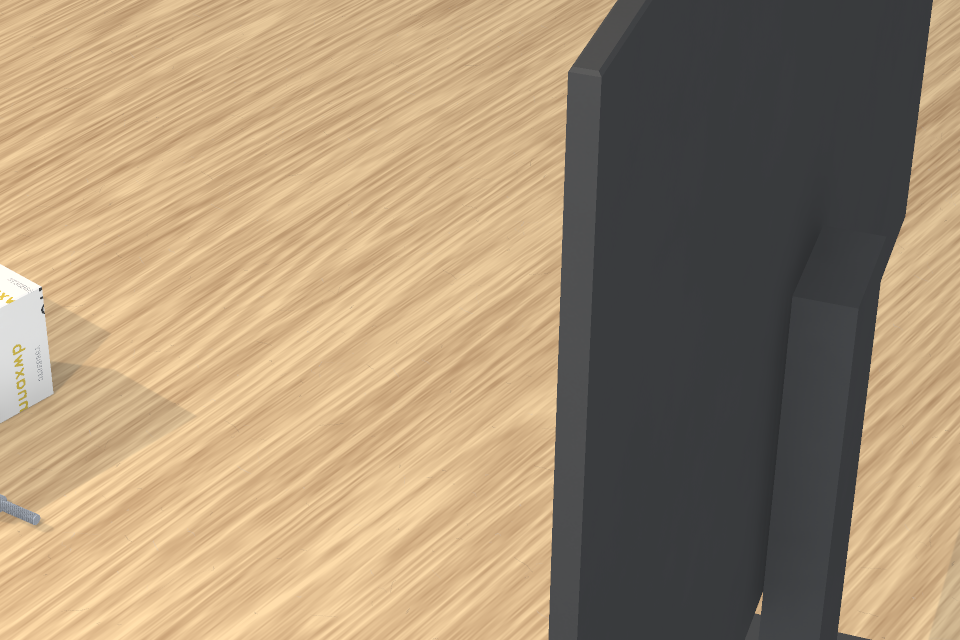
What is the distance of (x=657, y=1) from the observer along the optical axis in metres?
0.574

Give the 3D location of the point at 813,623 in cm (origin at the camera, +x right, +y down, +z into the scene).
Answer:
(13.6, 12.4, 95.4)

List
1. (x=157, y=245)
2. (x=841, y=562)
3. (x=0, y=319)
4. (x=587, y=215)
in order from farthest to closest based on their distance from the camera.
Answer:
(x=157, y=245), (x=0, y=319), (x=841, y=562), (x=587, y=215)

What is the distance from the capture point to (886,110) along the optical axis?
1.057 meters

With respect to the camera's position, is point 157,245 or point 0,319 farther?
point 157,245

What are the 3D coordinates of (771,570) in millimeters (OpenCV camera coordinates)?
(118, 101, 947)

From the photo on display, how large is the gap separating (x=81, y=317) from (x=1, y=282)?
10.8 centimetres

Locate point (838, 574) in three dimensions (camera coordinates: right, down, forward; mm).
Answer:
(150, 107, 980)

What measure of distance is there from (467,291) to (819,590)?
0.493 metres

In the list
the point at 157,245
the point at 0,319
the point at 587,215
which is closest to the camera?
the point at 587,215

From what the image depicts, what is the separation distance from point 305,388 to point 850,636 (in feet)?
1.155

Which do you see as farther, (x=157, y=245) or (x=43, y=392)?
(x=157, y=245)

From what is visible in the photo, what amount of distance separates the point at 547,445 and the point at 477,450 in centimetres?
3.8

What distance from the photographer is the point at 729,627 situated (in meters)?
0.892

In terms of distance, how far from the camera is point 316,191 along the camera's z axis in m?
1.495

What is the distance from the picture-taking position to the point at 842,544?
3.192 feet

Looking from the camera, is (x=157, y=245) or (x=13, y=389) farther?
(x=157, y=245)

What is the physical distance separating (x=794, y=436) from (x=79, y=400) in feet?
1.708

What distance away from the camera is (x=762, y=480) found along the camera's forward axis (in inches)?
35.53

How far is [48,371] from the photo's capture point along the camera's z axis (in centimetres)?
129.3

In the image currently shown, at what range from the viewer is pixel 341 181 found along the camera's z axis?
1507 millimetres

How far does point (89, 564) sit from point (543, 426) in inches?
10.31

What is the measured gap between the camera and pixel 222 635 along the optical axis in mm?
1135
